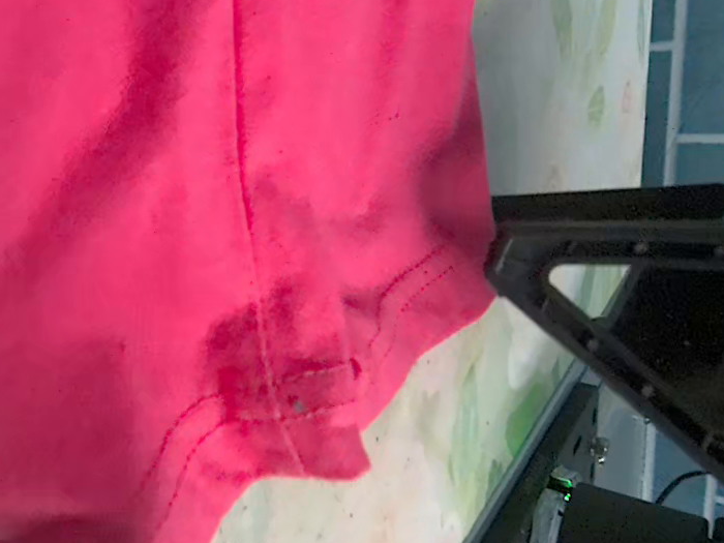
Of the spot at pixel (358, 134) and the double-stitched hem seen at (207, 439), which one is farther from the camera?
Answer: The spot at pixel (358, 134), I'd say.
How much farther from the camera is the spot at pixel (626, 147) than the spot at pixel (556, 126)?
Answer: The gap is 14.8 centimetres.
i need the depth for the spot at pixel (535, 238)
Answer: It's 24.0 centimetres away.
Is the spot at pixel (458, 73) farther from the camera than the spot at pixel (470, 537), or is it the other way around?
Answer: It would be the spot at pixel (470, 537).
